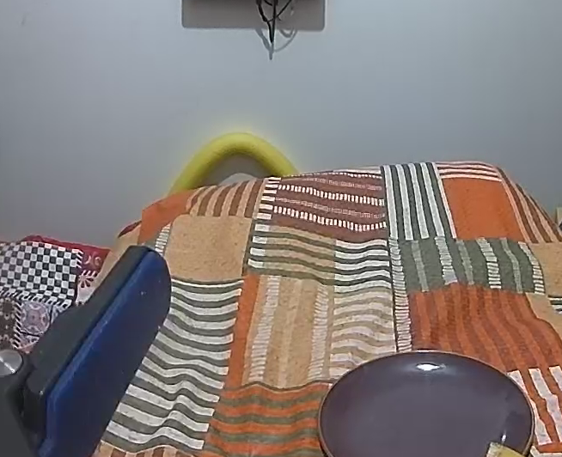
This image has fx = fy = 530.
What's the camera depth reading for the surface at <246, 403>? 518 mm.
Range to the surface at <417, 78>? 1496 mm.
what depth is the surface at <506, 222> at 799 mm.
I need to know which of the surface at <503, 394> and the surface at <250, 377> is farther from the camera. The surface at <250, 377>.
